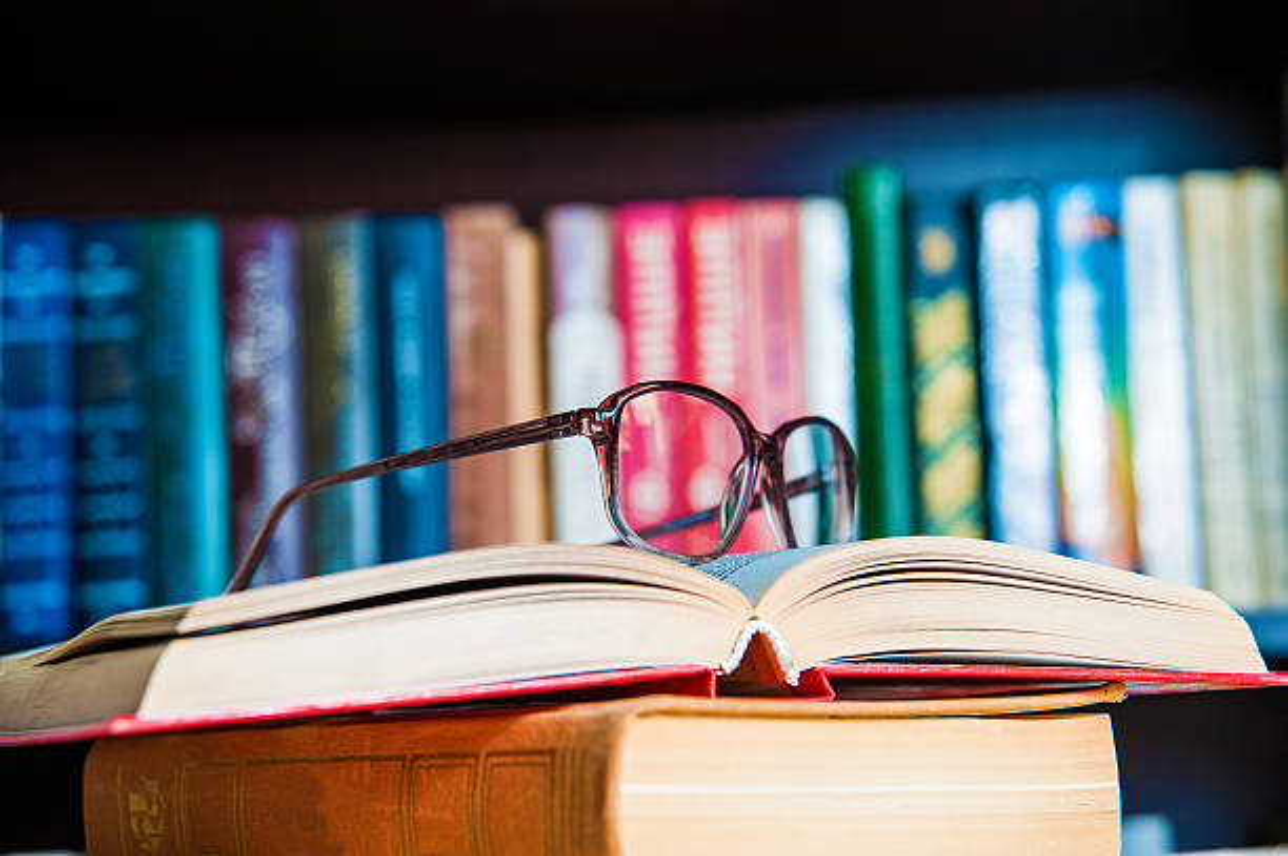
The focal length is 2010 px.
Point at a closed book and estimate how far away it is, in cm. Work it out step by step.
Position in the image: (1219, 388)
Edge pixels: (1202, 173), (1236, 602)
Size in the image = sqrt((1236 - 1202)^2 + (602 - 173)^2) = 430 px
Real size ≈ 21.8 cm
Depth = focal length * real size / size in the image = 2010 * 21.8 / 430 = 101.9 cm
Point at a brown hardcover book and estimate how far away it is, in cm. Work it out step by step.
Position in the image: (476, 369)
Edge pixels: (476, 205), (480, 545)
Size in the image = sqrt((480 - 476)^2 + (545 - 205)^2) = 340 px
Real size ≈ 17.6 cm
Depth = focal length * real size / size in the image = 2010 * 17.6 / 340 = 104.0 cm
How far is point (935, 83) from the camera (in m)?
1.152
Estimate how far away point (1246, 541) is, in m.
1.010
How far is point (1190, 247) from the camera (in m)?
1.025
